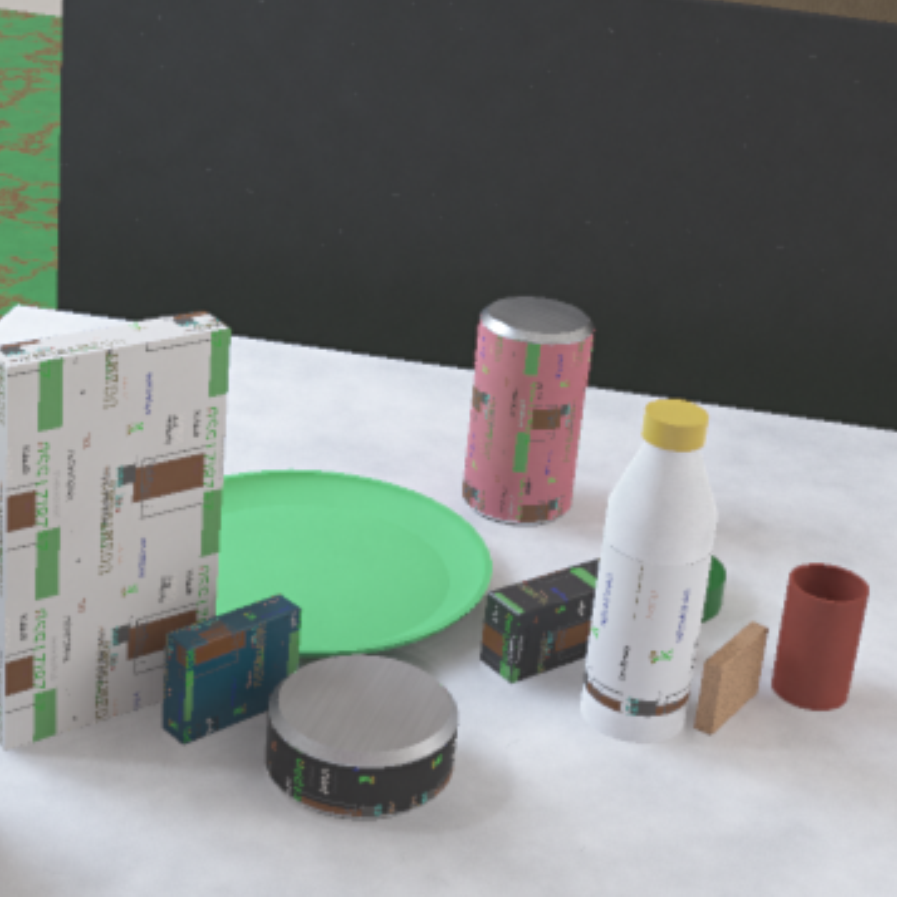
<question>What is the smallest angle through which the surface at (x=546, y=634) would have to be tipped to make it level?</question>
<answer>Around 90 degrees.</answer>
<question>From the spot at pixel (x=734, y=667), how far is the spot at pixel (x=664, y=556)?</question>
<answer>Around 9 cm.</answer>
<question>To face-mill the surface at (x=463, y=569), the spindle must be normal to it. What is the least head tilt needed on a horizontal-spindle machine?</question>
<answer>Around 64 degrees.</answer>
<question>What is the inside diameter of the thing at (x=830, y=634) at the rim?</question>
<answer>Around 4 cm.</answer>
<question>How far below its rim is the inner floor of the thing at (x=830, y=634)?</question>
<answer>Around 6 cm.</answer>
